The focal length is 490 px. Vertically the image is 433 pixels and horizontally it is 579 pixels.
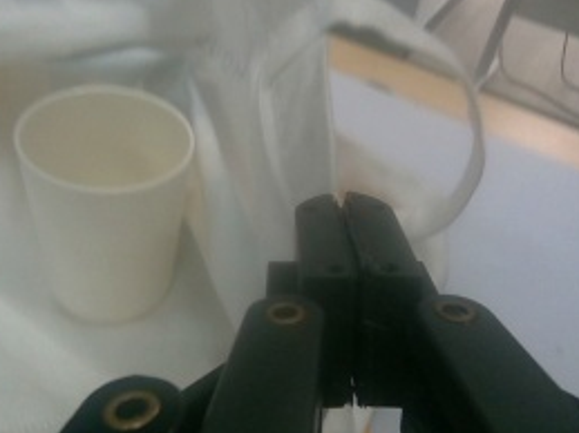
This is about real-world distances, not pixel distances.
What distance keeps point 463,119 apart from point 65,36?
37.1 cm

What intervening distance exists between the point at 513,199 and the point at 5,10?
0.346 m

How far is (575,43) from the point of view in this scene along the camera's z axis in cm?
197.9

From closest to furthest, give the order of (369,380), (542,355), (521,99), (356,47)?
1. (369,380)
2. (542,355)
3. (356,47)
4. (521,99)

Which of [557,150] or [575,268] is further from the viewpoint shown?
[557,150]

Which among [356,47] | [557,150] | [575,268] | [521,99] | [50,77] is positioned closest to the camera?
[50,77]

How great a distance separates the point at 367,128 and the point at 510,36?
6.157 feet

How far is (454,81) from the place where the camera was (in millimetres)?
521

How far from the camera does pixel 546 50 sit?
191.4 cm

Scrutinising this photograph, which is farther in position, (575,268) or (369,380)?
(575,268)

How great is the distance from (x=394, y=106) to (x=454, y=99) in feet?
0.312

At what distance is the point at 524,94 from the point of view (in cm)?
168.4

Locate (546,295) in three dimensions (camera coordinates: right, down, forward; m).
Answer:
(0.165, 0.051, 0.309)

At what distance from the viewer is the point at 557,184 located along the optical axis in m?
0.388

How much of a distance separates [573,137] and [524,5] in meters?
1.279

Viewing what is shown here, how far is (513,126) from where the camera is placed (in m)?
0.474

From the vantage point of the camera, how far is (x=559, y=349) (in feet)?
0.929

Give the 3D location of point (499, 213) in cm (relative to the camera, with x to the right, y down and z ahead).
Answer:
(15.6, -0.3, 35.8)

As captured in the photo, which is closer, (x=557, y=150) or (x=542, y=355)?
(x=542, y=355)

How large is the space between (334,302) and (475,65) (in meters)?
1.908

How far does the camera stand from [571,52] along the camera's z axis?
6.328 ft

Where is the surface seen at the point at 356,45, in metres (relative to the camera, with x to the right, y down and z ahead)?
(0.078, -0.198, 0.556)

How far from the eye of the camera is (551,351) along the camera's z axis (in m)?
0.282
